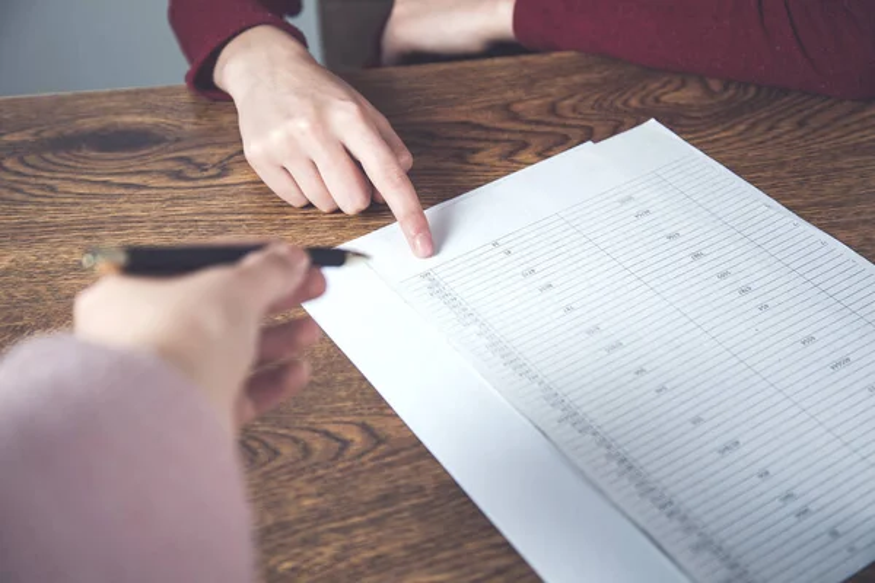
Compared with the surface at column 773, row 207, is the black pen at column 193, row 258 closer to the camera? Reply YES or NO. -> YES.
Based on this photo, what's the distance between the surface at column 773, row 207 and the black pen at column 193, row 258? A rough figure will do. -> 394 mm.
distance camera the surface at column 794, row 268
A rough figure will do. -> 778 mm.
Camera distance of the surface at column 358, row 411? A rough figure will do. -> 700 mm.
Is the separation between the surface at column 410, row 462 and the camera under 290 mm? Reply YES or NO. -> NO.
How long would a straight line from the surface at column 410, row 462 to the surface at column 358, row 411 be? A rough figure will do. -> 45 mm.
